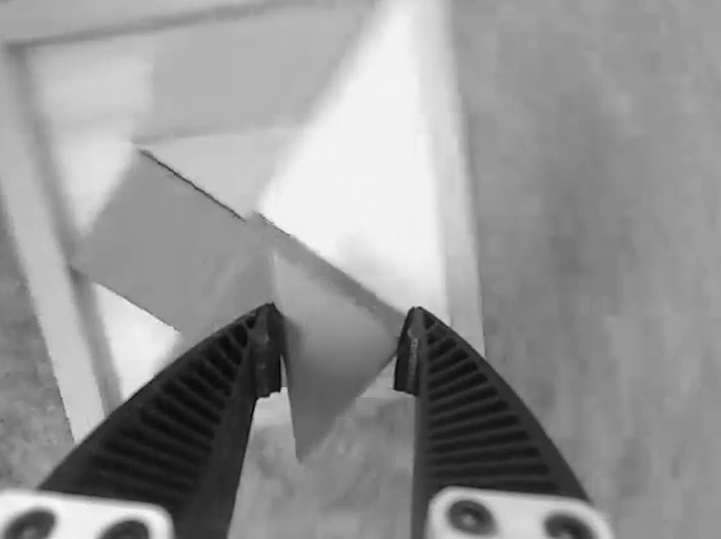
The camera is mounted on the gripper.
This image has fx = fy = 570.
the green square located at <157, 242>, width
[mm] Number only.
35

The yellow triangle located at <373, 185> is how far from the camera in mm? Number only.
157

